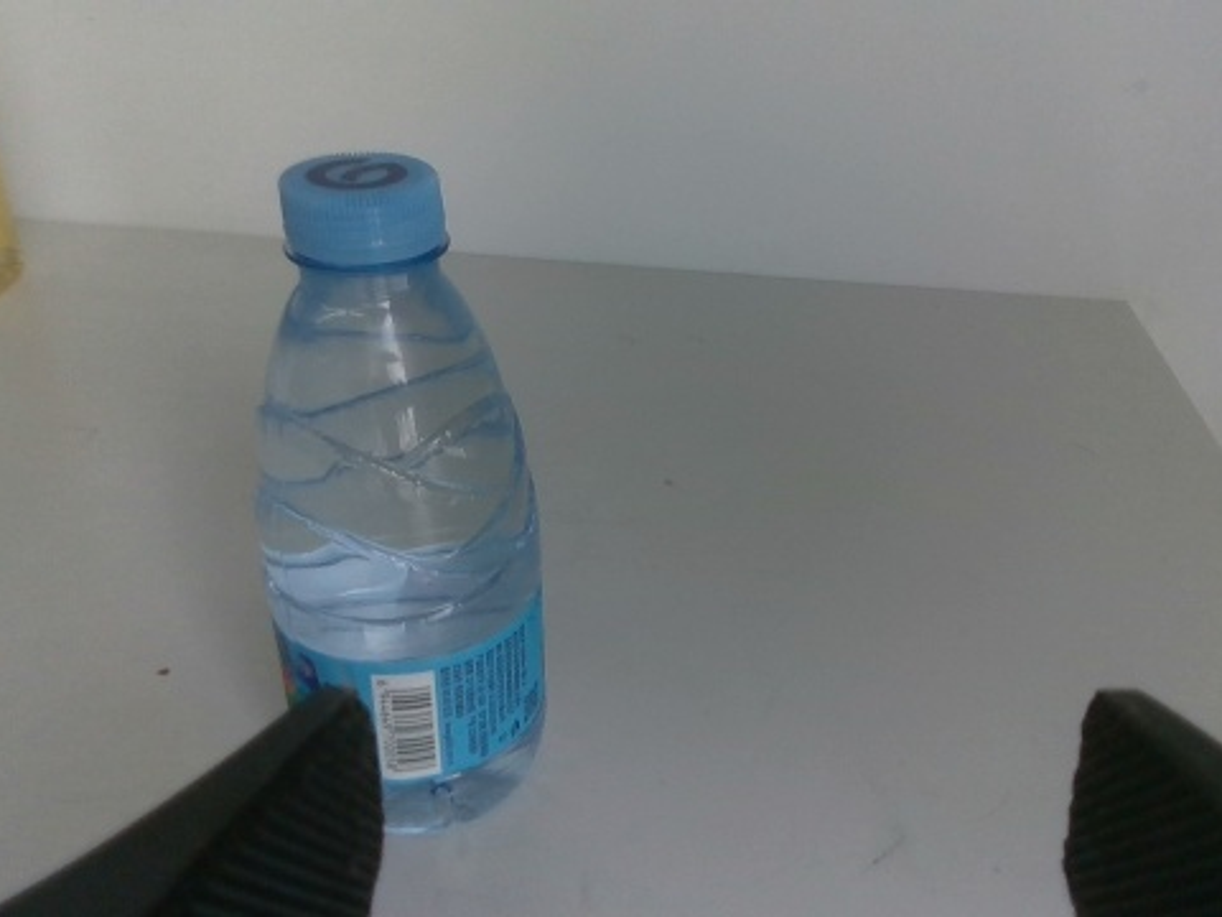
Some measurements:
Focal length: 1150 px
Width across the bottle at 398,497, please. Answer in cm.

6.1 cm

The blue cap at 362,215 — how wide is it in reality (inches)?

1.2 in

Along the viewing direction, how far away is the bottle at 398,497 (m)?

0.242 m

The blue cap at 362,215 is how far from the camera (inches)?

8.4 in

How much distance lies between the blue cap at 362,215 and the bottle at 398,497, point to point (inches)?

2.4 in

